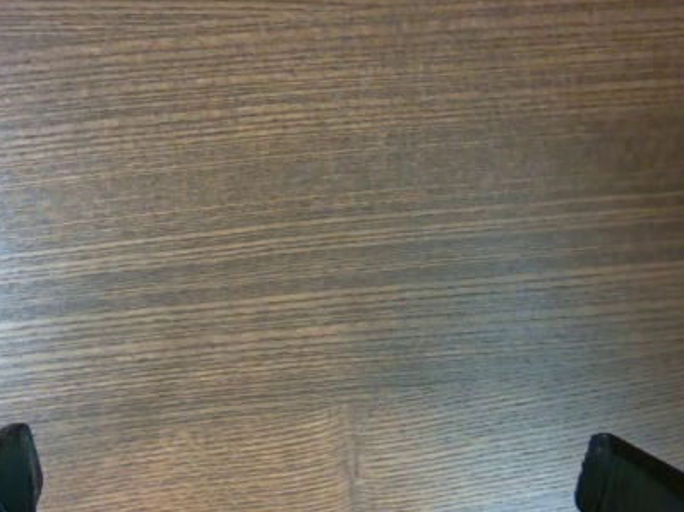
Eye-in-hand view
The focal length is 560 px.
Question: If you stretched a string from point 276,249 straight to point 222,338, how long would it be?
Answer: Around 39 millimeters.

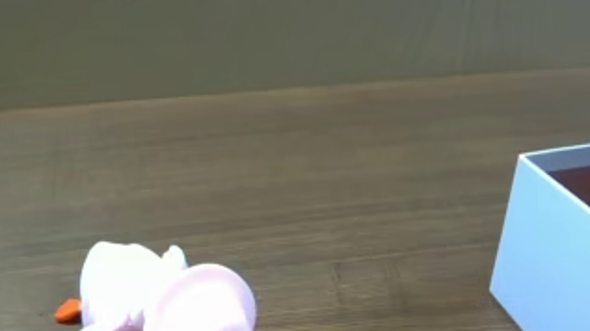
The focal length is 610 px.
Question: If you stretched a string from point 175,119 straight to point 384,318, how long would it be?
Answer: Around 302 millimeters.

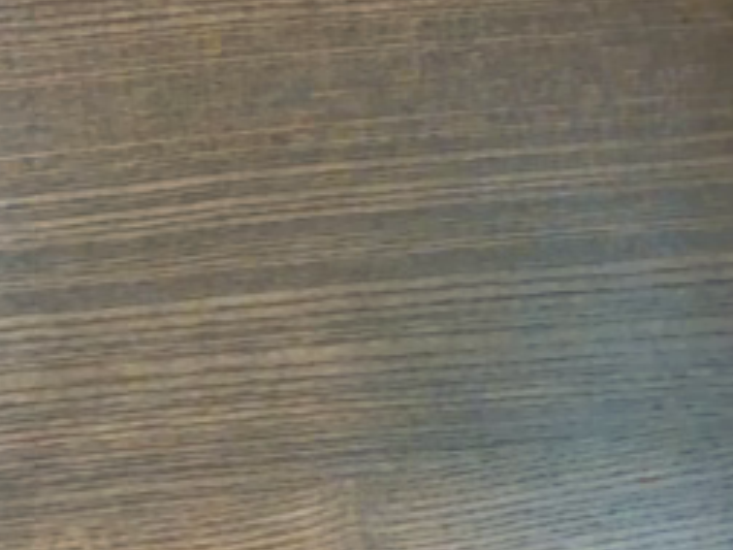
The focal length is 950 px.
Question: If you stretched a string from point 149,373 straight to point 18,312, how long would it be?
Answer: Around 31 millimeters.

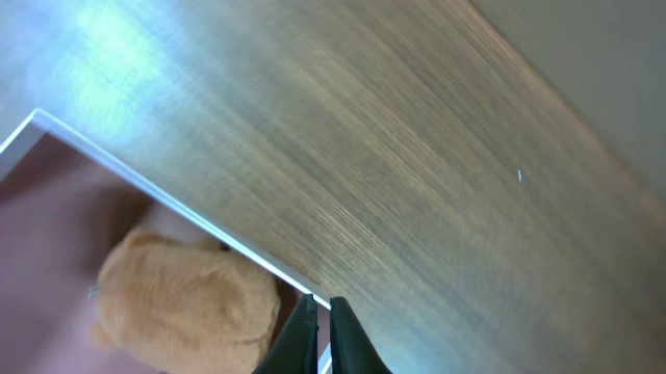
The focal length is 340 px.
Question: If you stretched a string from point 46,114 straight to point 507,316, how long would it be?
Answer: Around 407 millimeters.

